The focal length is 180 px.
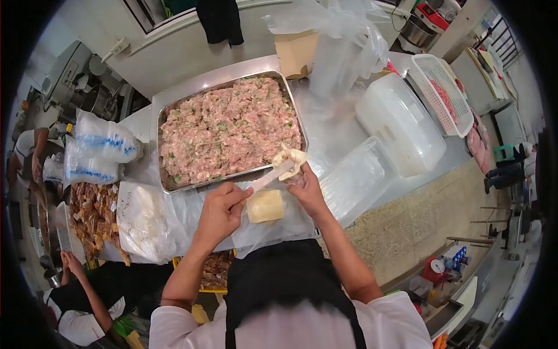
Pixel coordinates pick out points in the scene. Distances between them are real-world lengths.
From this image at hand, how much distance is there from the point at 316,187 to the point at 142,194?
53.6 cm

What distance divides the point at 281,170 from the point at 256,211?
6.64 inches

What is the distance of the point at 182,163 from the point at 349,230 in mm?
1446

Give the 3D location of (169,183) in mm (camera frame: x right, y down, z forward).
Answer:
(-373, 33, 529)

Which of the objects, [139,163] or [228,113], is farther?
[139,163]

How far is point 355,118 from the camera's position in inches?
23.95

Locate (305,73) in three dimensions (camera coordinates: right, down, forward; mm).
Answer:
(101, -375, 586)

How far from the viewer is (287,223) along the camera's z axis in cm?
53.7

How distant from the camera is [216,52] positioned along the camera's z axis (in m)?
1.114

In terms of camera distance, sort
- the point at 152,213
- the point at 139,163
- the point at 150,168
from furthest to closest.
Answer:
the point at 139,163, the point at 150,168, the point at 152,213

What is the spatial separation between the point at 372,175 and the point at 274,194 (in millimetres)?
353

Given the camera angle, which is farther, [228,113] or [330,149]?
[330,149]

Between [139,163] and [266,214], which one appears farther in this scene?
[139,163]

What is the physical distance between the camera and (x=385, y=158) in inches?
21.16

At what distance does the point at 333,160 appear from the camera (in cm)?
58.3

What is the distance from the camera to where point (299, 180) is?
1.412 ft

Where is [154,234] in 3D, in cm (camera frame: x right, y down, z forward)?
(-40.4, 19.6, 45.5)

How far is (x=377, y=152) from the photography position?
553mm

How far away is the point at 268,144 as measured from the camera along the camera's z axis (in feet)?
1.645

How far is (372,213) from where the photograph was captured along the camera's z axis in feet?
4.704

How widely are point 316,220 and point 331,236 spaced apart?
0.158 ft

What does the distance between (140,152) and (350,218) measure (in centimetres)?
81.5

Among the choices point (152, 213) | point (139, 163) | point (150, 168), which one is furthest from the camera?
point (139, 163)
